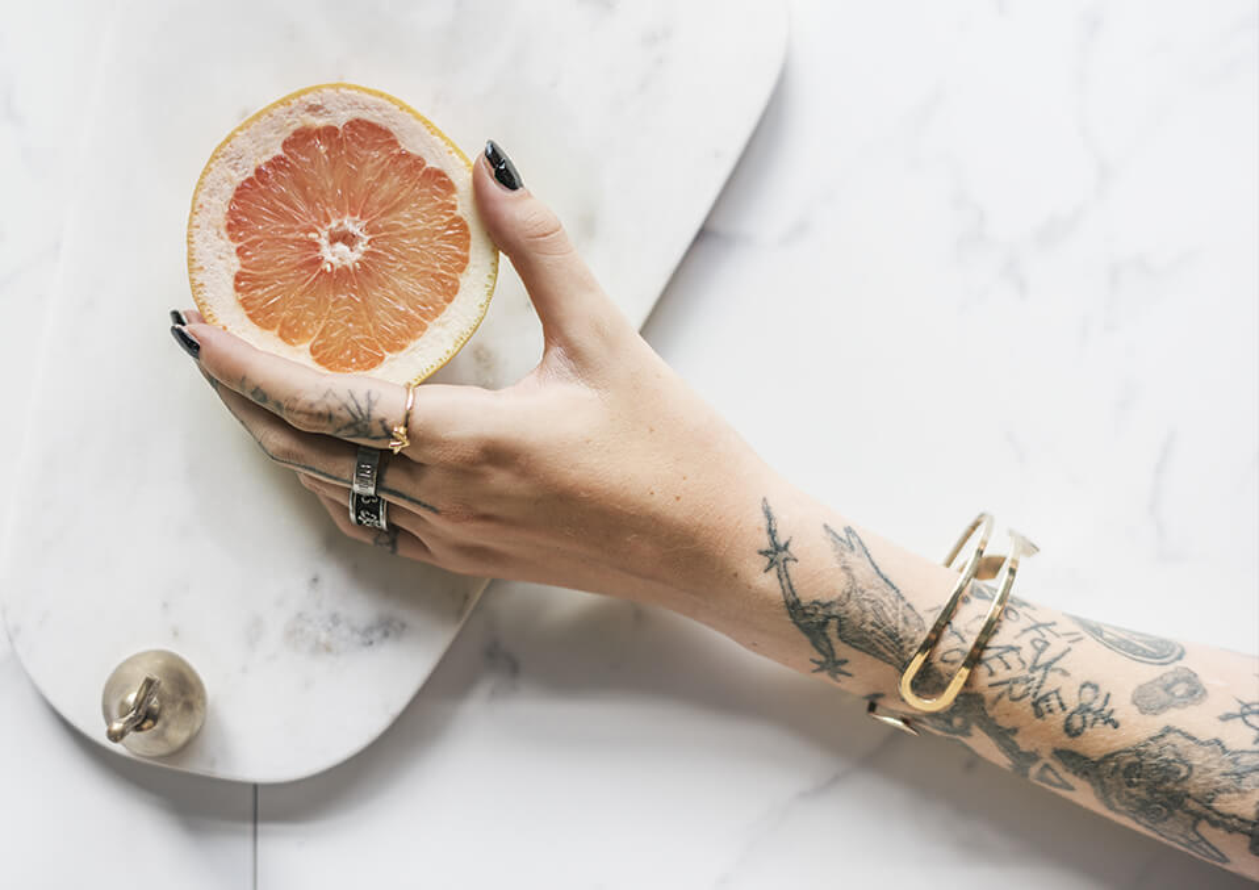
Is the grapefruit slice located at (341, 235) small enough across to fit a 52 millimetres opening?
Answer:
No.
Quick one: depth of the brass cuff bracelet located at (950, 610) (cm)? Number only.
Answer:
35
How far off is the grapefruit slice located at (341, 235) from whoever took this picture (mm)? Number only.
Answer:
345
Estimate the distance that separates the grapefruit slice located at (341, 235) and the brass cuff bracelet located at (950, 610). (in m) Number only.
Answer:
0.20
